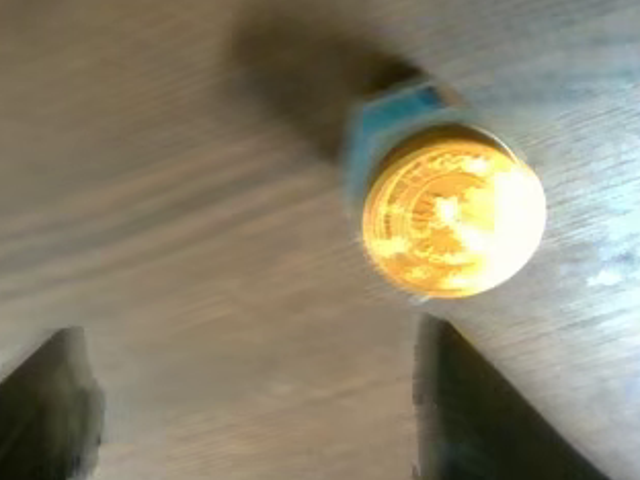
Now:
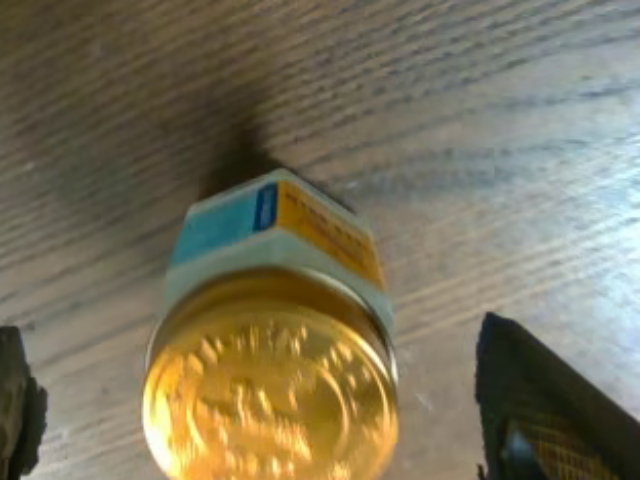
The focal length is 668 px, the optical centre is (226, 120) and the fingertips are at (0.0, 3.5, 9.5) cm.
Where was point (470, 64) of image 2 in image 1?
[575, 10]
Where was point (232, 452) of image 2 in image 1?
[430, 242]
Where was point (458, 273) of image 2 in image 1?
[550, 168]
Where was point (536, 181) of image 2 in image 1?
[615, 99]
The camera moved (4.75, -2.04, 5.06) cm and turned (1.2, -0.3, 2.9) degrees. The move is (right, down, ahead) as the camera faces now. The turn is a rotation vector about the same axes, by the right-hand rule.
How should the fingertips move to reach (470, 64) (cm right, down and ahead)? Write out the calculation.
In image 1: (575, 10)
Lens distortion: small
Corrected for the turn = (575, 10) rotated by (-1.2, 0.3, -2.9) degrees = (573, 6)
Shift in x = 573 - 470 = 103 px
Pixels from centre = 573 - 226 = 347 px
Depth = (focal length * move right - pixels from centre * move ahead) / shift = (668 * 4.75 - 347 * 5.06) / 103 = (3173 - 1755.82) / 103 = 1417.18 / 103 = 13.8 cm
Right of the camera = (x - centre x) * depth / focal length = (470 - 226) * 13.8 / 668 = 5.0 cm
Down from the camera = (y - centre y) * depth / focal length = (64 - 120) * 13.8 / 668 = -1.2 cm
From the fingertips = (right, down, depth) - fingertips = (5.0, -1.2, 13.8) - (0.0, 3.5, 9.5) = (5.0, -4.7, 4.3) cm
If I closed now, would that point be between the fingertips? no
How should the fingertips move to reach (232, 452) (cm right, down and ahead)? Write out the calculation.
In image 1: (430, 242)
Lens distortion: small
Corrected for the turn = (430, 242) rotated by (-1.2, 0.3, -2.9) degrees = (441, 246)
Shift in x = 441 - 232 = 209 px
Pixels from centre = 441 - 226 = 215 px
Depth = (focal length * move right - pixels from centre * move ahead) / shift = (668 * 4.75 - 215 * 5.06) / 209 = (3173 - 1087.9) / 209 = 2085.1 / 209 = 10.0 cm
Right of the camera = (x - centre x) * depth / focal length = (232 - 226) * 10.0 / 668 = 0.1 cm
Down from the camera = (y - centre y) * depth / focal length = (452 - 120) * 10.0 / 668 = 5.0 cm
From the fingertips = (right, down, depth) - fingertips = (0.1, 5.0, 10.0) - (0.0, 3.5, 9.5) = (0.1, 1.5, 0.5) cm
If I closed now, would that point be between the fingertips? maybe
